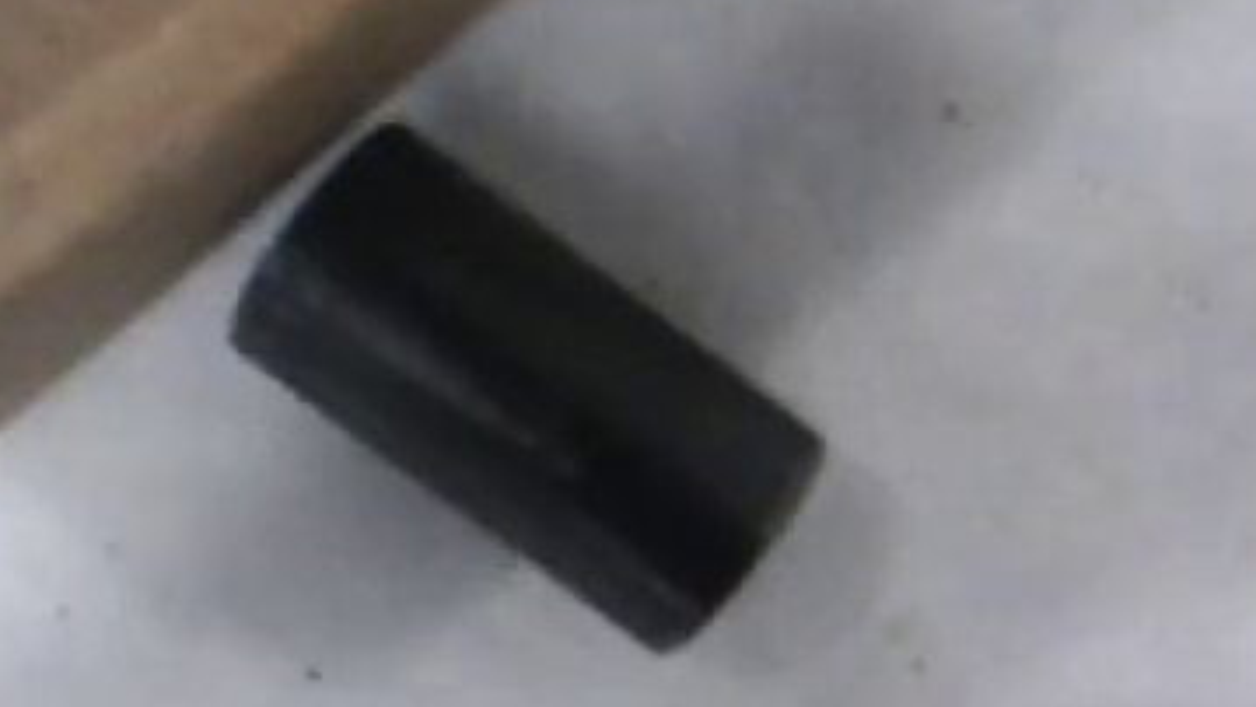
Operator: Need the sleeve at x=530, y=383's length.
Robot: 34 mm
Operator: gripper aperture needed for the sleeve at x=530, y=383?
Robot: 17 mm
